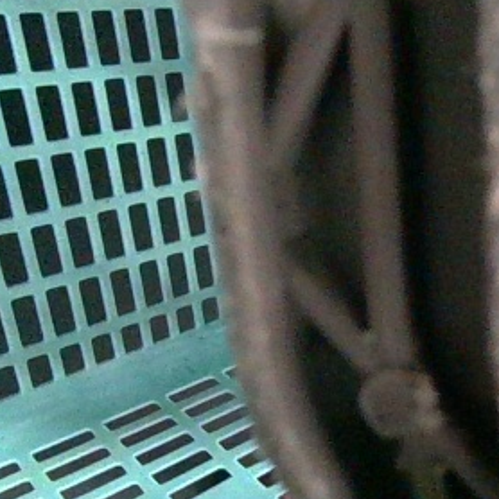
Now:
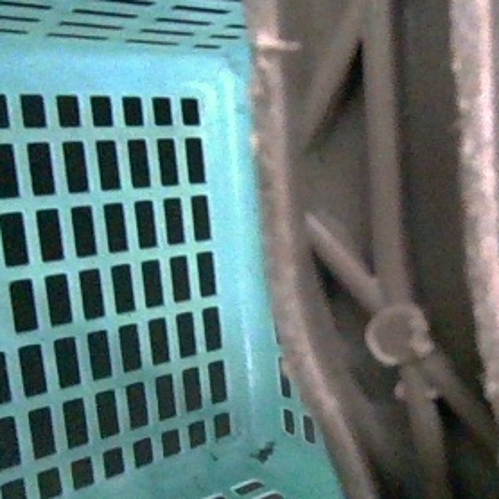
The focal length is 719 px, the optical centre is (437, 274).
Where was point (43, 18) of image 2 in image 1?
out of view
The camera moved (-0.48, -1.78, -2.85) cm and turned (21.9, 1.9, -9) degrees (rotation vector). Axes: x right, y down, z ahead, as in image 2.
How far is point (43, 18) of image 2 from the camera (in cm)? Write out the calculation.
In image 1: out of view, so can't triangulate
Estimated depth ~ 24.3 cm
